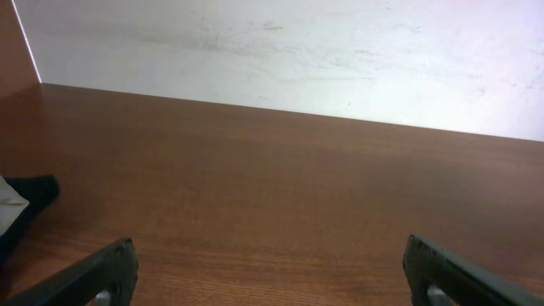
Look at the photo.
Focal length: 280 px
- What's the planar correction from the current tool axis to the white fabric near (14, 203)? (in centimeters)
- 28.1 cm left, then 10.7 cm down
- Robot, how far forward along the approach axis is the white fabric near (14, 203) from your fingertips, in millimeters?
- around 170 mm
